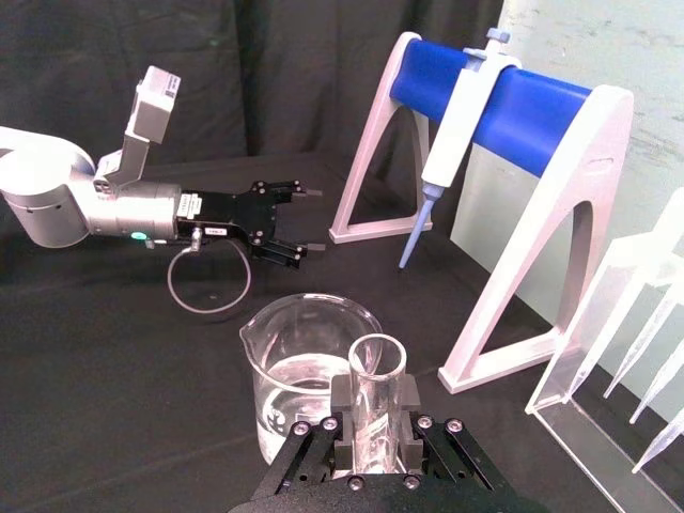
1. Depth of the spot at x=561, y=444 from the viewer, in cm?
Roughly 36.3 cm.
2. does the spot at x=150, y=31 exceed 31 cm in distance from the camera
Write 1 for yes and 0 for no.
1
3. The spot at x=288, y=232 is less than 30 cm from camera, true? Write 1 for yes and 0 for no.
0
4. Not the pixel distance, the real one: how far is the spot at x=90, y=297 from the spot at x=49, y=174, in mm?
It's about 160 mm.
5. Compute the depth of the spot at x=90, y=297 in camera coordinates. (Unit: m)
0.470 m from the camera.
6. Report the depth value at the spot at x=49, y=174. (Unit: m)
0.366 m or so.
